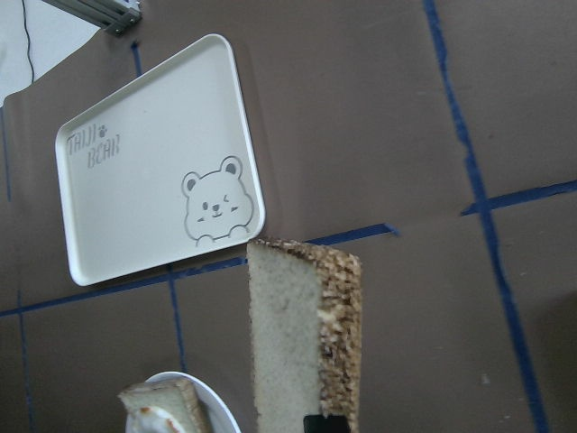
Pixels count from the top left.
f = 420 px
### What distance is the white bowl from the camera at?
48.1 cm

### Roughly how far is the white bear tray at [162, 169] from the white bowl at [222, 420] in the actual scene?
33.1 cm

